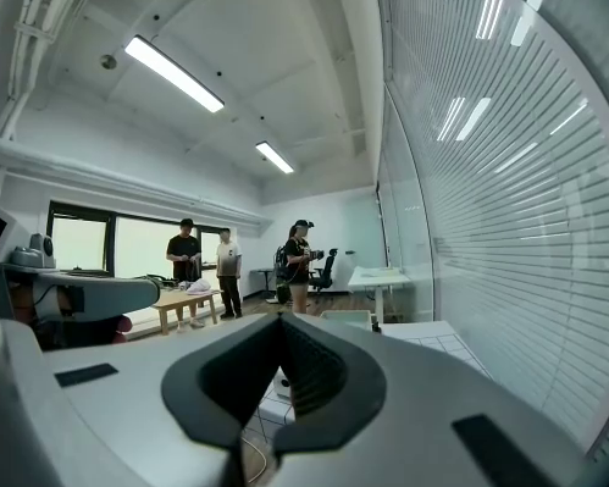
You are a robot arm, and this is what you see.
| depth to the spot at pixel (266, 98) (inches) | 93 |
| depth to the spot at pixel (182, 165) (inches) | 108 |
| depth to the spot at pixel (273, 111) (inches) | 106 |
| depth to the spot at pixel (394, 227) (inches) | 95 |
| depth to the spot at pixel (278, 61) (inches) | 68 |
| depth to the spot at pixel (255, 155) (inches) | 153 |
